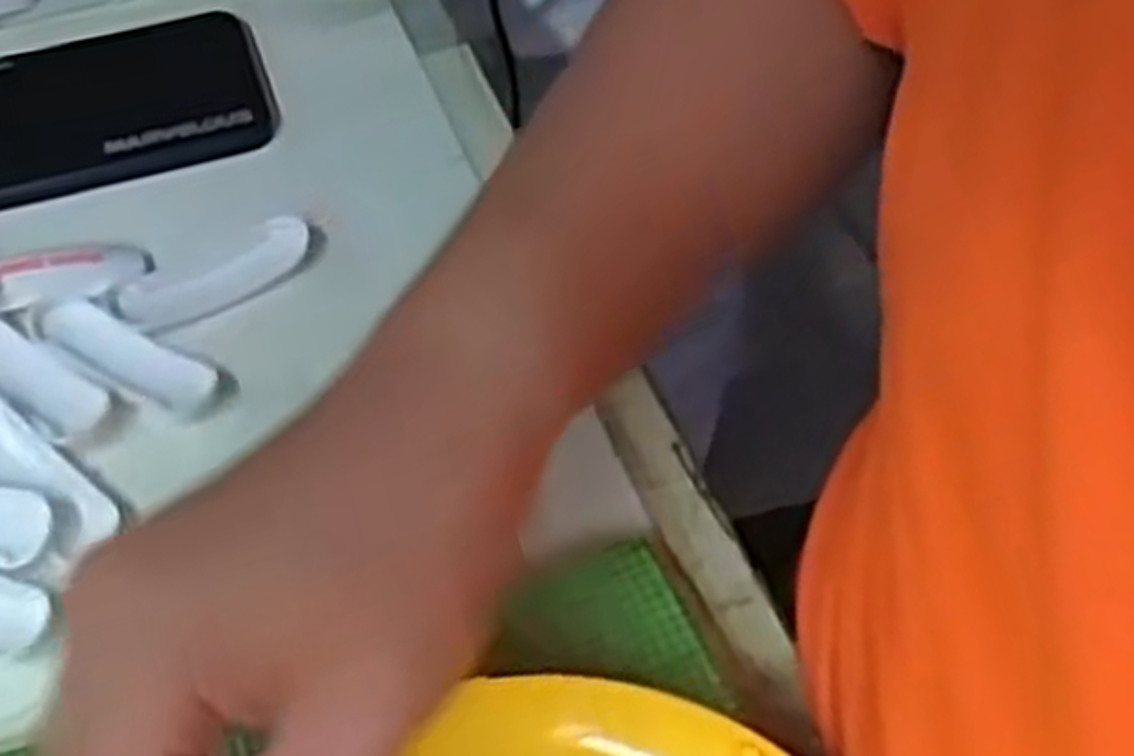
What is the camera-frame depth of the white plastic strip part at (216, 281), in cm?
49.0
